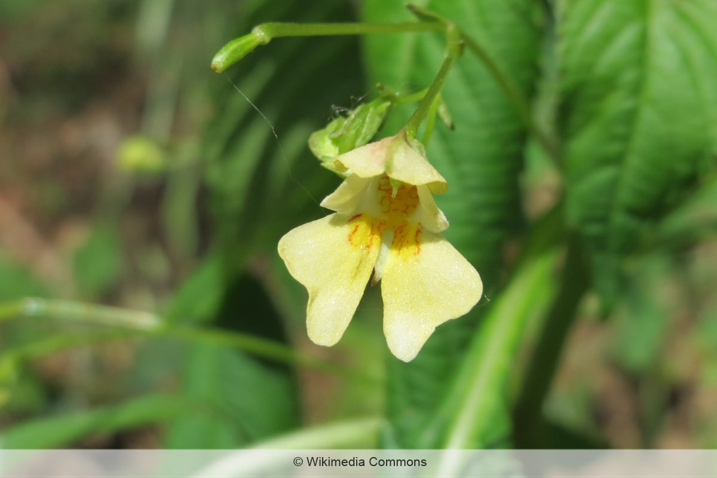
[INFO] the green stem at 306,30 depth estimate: 0.049m
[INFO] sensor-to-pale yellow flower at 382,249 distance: 0.053m
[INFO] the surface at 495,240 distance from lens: 0.061m
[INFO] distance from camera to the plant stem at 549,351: 0.069m
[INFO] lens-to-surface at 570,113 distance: 0.058m
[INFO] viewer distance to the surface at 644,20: 0.057m
